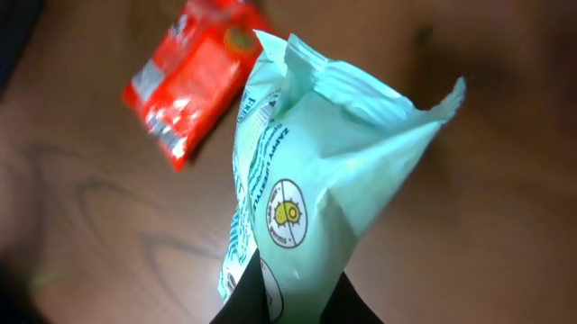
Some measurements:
d_depth(the surface at 134,265, the mint-green packet at 315,162): 9.3 inches
the surface at 169,73 minus the surface at 512,202 depth: 2.0 inches
the surface at 99,25 depth estimate: 13.3 inches
the surface at 475,214 camera range: 8.7 inches
